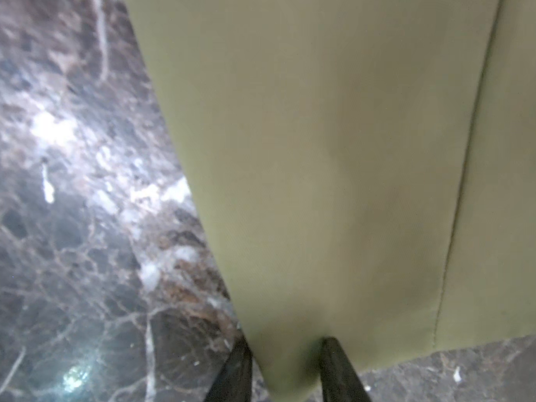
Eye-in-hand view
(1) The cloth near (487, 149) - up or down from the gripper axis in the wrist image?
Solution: up
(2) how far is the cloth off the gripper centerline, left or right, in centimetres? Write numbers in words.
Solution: right: seven centimetres
